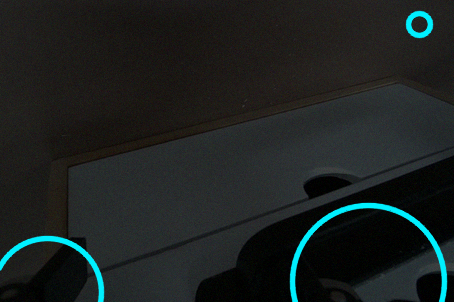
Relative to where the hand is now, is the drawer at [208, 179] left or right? Right.
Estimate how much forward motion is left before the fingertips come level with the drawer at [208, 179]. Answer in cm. 7.8 cm.
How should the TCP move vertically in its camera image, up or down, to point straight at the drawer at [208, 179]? Up.
